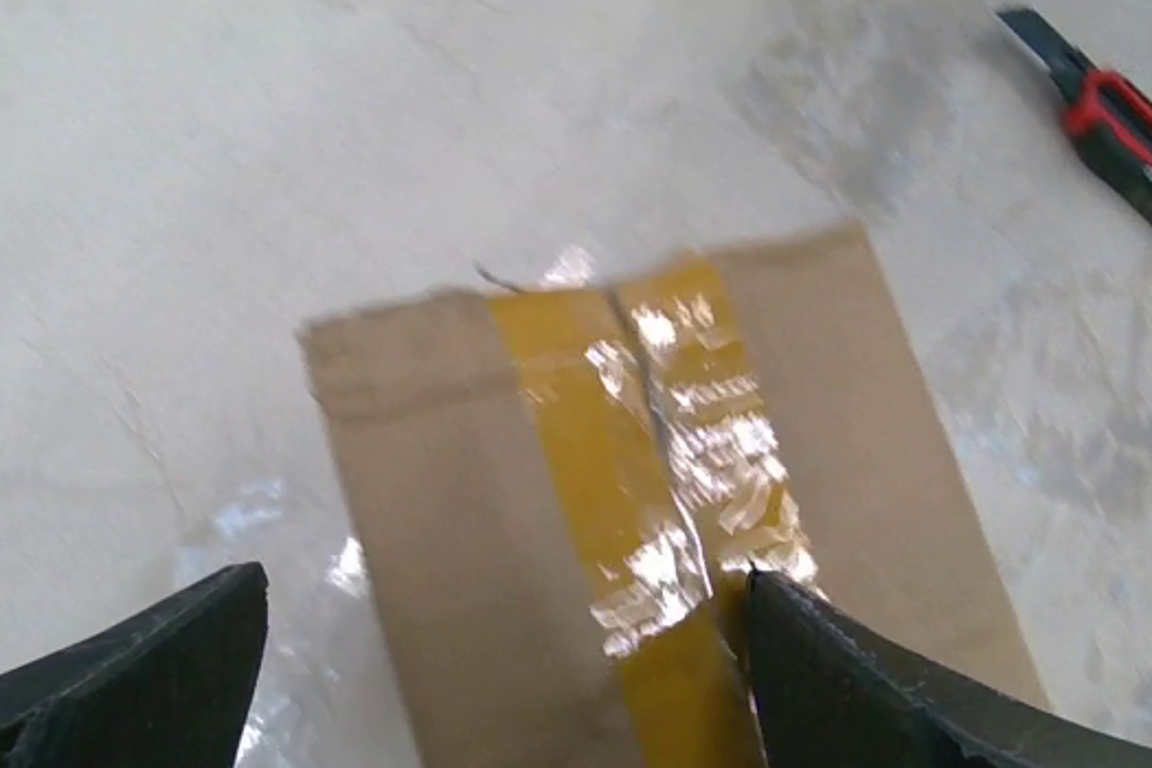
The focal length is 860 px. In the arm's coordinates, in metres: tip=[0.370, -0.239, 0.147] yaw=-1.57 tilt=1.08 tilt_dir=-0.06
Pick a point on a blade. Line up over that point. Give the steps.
Blade: pixel (1065, 62)
Spot straight below the gripper: (475, 619)
Offset right in the image ≈ 0.232 m
Offset up in the image ≈ 0.220 m
Image right, in the arm's axes = (cos(yaw), sin(yaw)) = (cos(-1.57), sin(-1.57)) = (0.001, -1.000)
Image up, in the arm's axes = (-sin(yaw), cos(yaw)) = (1.000, 0.001)
Move = offset right · image right + offset up · image up = 0.232 · (0.001, -1.000) + 0.220 · (1.000, 0.001) = (0.220, -0.232) m
Goal = tip + move = (0.370, -0.239) + (0.220, -0.232) = (0.590, -0.471) m
Length of the move = √(0.220² + (-0.232)²) = 0.320 m
Lined up before the move (within 0.02 m)? 0.320 ≥ 0.02, so no
